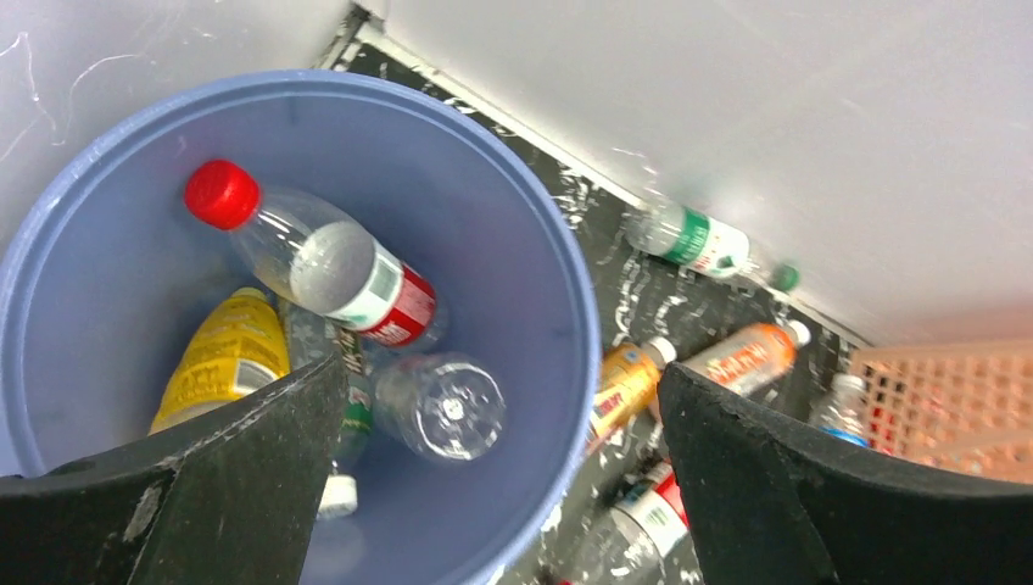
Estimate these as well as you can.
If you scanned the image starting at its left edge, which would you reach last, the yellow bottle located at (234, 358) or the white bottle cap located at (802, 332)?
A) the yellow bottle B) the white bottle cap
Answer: B
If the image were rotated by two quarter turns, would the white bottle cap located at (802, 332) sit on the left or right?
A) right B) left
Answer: B
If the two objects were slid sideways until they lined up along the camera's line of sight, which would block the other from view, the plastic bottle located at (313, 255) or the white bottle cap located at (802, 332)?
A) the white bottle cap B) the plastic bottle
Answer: B
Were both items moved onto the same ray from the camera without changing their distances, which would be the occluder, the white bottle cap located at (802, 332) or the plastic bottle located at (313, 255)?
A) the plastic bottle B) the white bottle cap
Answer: A
